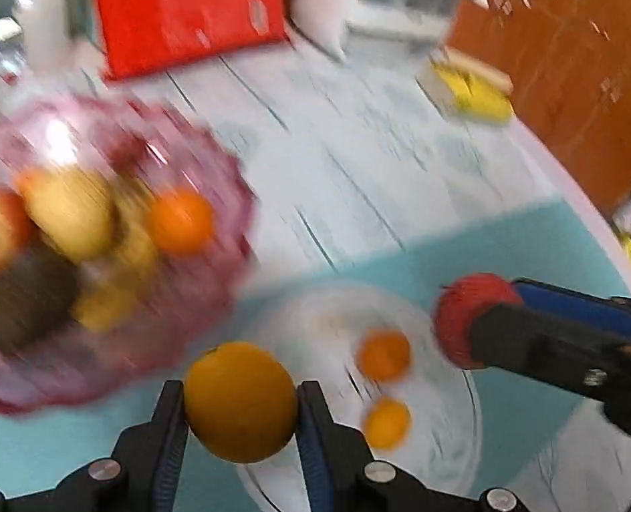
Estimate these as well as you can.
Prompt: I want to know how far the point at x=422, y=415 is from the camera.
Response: 11.4 inches from the camera.

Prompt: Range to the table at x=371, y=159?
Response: Roughly 18.1 inches.

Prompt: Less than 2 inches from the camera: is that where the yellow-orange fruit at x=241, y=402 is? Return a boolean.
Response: false

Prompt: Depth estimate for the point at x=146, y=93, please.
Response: The point at x=146, y=93 sits about 17.1 inches away.

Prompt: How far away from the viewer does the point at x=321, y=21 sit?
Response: About 22.6 inches from the camera.

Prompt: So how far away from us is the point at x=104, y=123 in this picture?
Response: The depth is 12.3 inches.

